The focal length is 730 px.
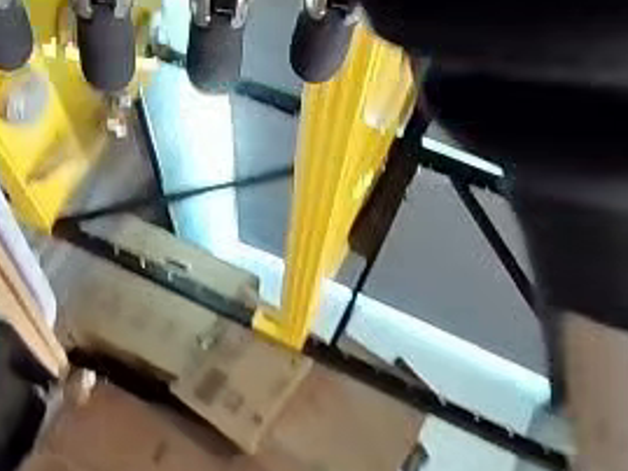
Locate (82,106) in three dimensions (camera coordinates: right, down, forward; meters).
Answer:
(-0.346, -0.194, 1.048)

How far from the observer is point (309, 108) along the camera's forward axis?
1.698ft

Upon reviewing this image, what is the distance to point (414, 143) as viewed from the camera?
39.83 inches

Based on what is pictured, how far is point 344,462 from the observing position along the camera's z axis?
1.583 m

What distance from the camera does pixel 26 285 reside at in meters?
0.509

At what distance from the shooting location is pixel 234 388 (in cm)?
157.7

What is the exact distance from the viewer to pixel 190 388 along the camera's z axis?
1572 mm

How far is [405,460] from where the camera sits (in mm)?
1620

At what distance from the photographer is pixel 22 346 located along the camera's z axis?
1.556 ft

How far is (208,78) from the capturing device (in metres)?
0.189

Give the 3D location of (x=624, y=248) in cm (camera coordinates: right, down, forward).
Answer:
(2.7, 0.1, 7.0)
